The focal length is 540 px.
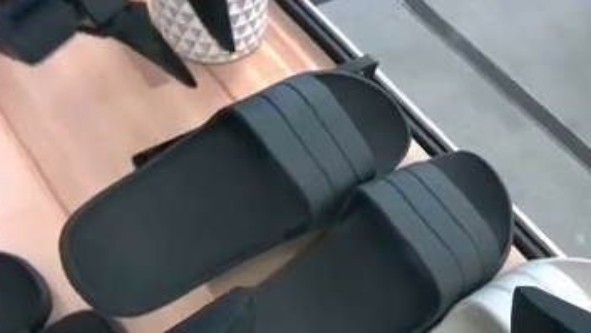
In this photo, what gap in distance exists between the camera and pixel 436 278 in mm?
319

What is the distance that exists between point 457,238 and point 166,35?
0.459 m

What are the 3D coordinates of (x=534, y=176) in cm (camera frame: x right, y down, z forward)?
(76.8, 3.1, 170.4)

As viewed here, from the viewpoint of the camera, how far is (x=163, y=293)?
12.46 inches

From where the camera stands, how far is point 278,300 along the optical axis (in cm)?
32.3

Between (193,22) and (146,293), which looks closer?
(146,293)

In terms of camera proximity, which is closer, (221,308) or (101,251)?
(221,308)

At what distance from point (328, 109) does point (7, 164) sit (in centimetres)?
36.9

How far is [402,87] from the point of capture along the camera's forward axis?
190.6 centimetres

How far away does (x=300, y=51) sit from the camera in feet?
2.313

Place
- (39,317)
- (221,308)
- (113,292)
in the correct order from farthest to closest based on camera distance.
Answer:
(39,317) → (113,292) → (221,308)

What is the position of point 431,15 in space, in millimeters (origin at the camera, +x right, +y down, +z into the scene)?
(531, -583, 2159)

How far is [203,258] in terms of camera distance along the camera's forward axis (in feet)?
1.080

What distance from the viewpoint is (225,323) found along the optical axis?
3.30 inches

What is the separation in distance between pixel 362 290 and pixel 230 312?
25.0 centimetres

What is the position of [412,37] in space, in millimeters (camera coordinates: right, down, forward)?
(441, -479, 2076)

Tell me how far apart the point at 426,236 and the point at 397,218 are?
21mm

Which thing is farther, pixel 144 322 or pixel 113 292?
pixel 144 322

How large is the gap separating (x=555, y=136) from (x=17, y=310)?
177.3cm

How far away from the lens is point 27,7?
28.6 centimetres

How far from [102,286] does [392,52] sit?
1.828 m

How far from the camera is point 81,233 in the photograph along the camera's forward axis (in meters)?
0.327

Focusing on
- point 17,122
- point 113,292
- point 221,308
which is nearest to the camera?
point 221,308
